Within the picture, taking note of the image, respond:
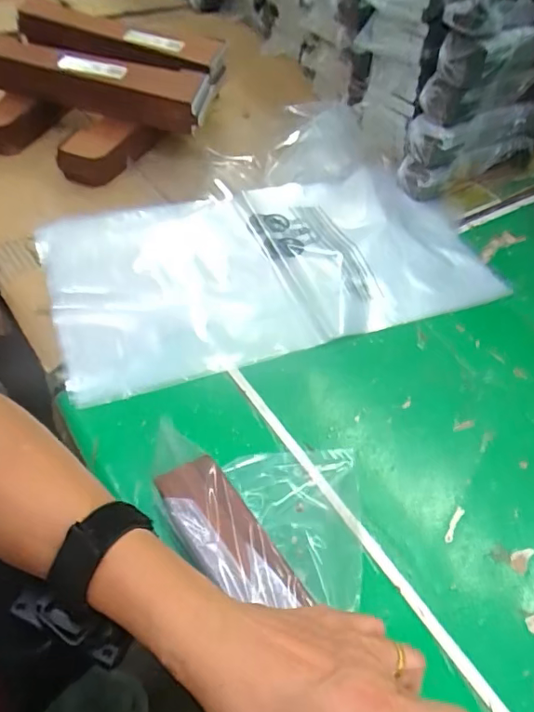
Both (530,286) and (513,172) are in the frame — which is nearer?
(530,286)

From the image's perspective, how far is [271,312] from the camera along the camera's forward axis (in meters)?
0.561

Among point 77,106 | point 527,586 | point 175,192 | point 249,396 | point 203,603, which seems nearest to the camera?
point 203,603

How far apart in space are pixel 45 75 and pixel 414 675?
71.5cm

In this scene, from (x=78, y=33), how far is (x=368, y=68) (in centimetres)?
38.4

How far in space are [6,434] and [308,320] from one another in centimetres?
33.3

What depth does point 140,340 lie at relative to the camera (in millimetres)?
516

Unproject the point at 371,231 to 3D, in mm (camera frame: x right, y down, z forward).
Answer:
(126, -150, 636)

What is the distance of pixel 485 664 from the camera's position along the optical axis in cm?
37.5

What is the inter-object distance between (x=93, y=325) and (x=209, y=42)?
47.5 centimetres

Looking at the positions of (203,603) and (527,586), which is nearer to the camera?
(203,603)

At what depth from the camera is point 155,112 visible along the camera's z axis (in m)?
0.647

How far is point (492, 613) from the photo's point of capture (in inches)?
15.50

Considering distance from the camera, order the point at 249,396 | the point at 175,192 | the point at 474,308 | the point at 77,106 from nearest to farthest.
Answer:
the point at 249,396 → the point at 474,308 → the point at 77,106 → the point at 175,192

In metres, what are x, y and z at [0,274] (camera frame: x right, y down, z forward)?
(-0.275, -0.084, 0.544)

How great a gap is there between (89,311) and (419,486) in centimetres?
35.4

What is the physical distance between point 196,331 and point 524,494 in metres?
0.337

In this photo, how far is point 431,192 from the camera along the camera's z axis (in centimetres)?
69.8

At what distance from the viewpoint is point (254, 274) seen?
0.596 meters

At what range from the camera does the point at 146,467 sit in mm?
444

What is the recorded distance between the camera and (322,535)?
0.418 metres

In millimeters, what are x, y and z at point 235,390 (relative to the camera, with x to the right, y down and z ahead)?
(-30, 33, 504)

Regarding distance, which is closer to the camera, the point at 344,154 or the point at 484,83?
the point at 484,83
